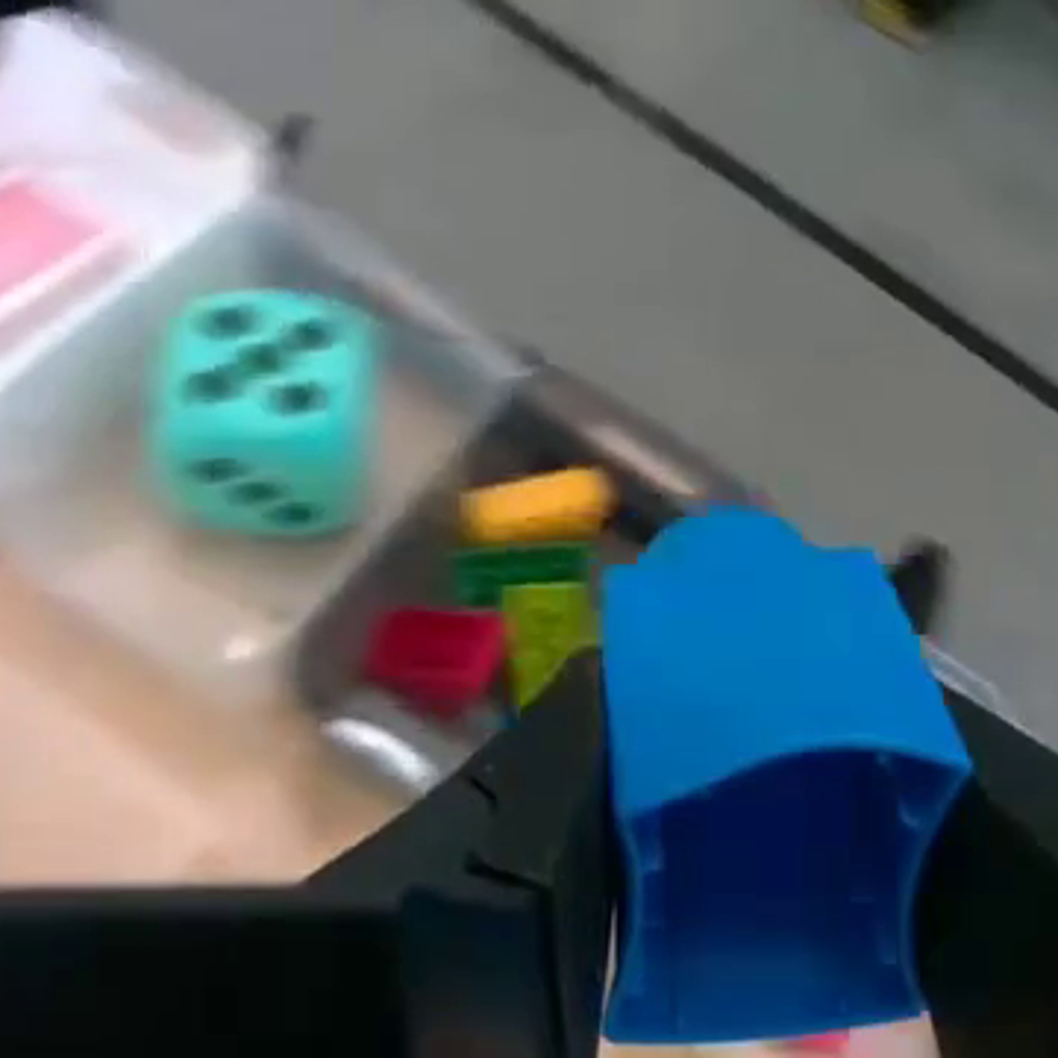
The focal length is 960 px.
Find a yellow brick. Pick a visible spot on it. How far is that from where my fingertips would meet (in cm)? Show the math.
Where the fingertips would meet: at (753, 696), depth ≈ 10.9 cm
Yellow brick: at (553, 504), depth ≈ 45.8 cm
Ahead = object depth − fingertip depth = 45.8 − 10.9 = 34.9 cm
Right of the fingertips ≈ -6.2 cm
Down from the fingertips ≈ -3.3 cm
Distance = √(ahead² + right² + down²) = √(34.9² + (-6.2)² + (-3.3)²) = 35.6 cm
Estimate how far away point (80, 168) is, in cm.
47.9
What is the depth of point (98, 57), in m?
0.449
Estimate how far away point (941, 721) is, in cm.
8.3
